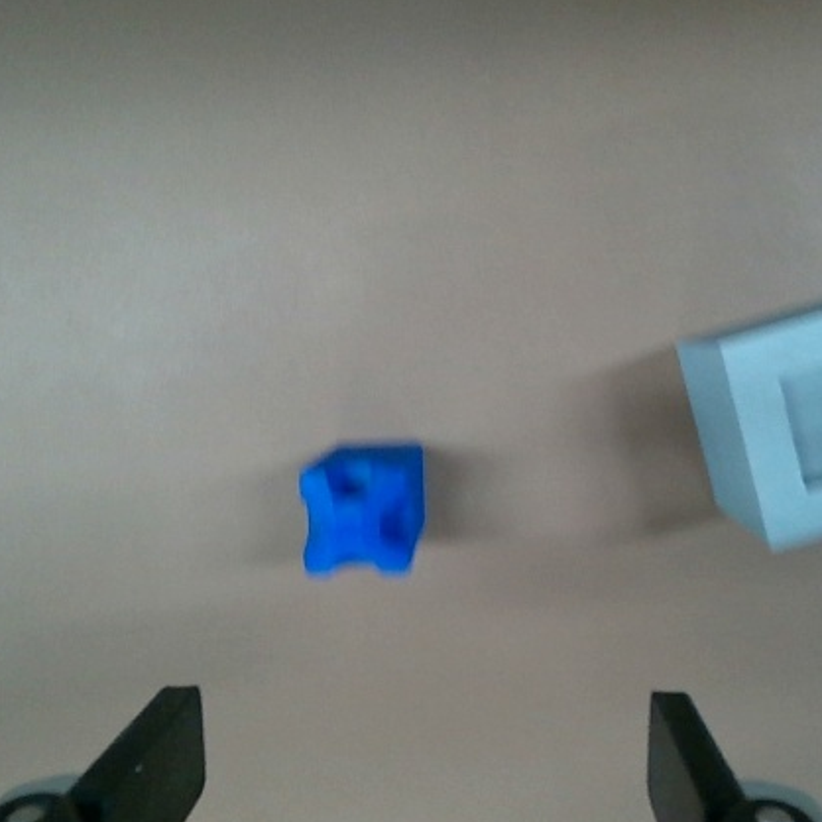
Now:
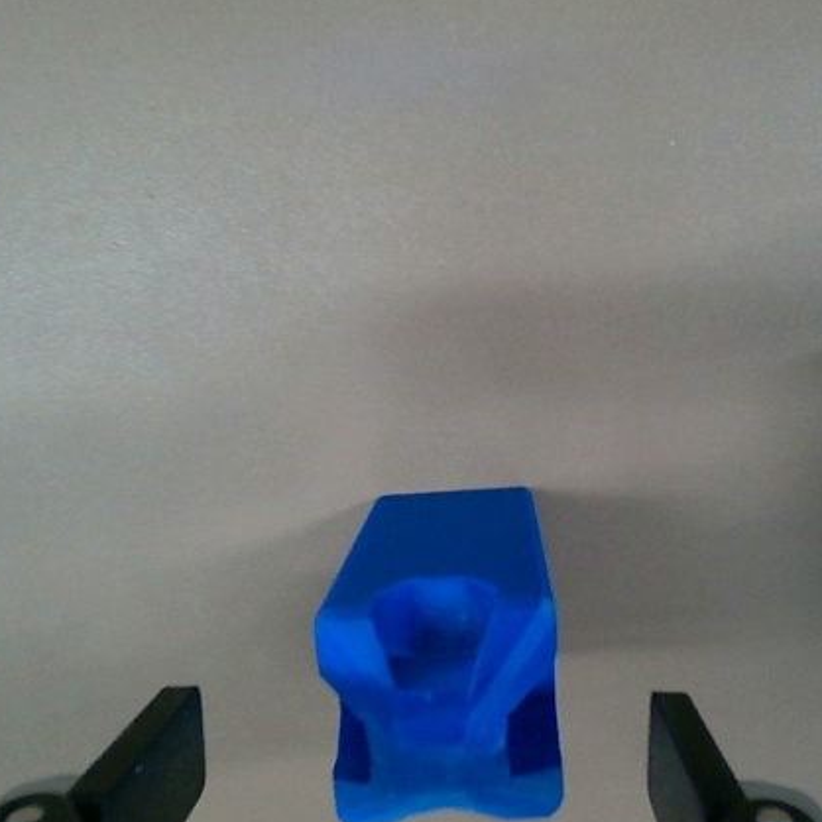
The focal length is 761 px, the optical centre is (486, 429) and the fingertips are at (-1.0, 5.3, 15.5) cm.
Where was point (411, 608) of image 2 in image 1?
[344, 476]
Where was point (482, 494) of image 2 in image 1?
[394, 446]
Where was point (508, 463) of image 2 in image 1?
[408, 425]
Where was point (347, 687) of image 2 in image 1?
[312, 502]
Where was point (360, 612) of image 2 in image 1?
[320, 472]
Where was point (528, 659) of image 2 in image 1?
[390, 494]
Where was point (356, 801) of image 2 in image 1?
[314, 554]
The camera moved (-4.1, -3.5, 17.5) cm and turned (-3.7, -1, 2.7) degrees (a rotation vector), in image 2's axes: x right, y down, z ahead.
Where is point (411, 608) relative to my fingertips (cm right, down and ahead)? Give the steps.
In image 1: (344, 476)
Lens distortion: small
Corrected for the turn = (344, 476) rotated by (3.7, 1, -2.7) degrees = (359, 433)
Disparity in y = 433 - 608 = -175 px
Pixels from centre = 433 - 429 = 4 px
Depth = (focal length * move down - pixels from centre * move ahead) / disparity = (761 * (-3.5) - 4 * 17.5) / (-175) = (-2663.5 - 70) / (-175) = -2733.5 / (-175) = 15.6 cm
Right of the camera = (x - centre x) * depth / focal length = (411 - 486) * 15.6 / 761 = -1.5 cm
Down from the camera = (y - centre y) * depth / focal length = (608 - 429) * 15.6 / 761 = 3.7 cm
From the fingertips = (right, down, depth) - fingertips = (-1.5, 3.7, 15.6) - (-1.0, 5.3, 15.5) = (-0.5, -1.6, 0.1) cm
Between the fingers? maybe
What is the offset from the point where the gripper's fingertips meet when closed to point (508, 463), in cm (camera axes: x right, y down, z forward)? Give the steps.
In image 1: (408, 425)
Lens distortion: small
Corrected for the turn = (408, 425) rotated by (3.7, 1, -2.7) degrees = (420, 379)
Disparity in x = 420 - 508 = -88 px
Pixels from centre = 420 - 486 = -66 px
Depth = (focal length * move right - pixels from centre * move ahead) / disparity = (761 * (-4.1) - (-66) * 17.5) / (-88) = (-3120.1 - (-1155)) / (-88) = -1965.1 / (-88) = 22.3 cm
Right of the camera = (x - centre x) * depth / focal length = (508 - 486) * 22.3 / 761 = 0.6 cm
Down from the camera = (y - centre y) * depth / focal length = (463 - 429) * 22.3 / 761 = 1.0 cm
From the fingertips = (right, down, depth) - fingertips = (0.6, 1.0, 22.3) - (-1.0, 5.3, 15.5) = (1.6, -4.3, 6.8) cm
Between the fingers? no
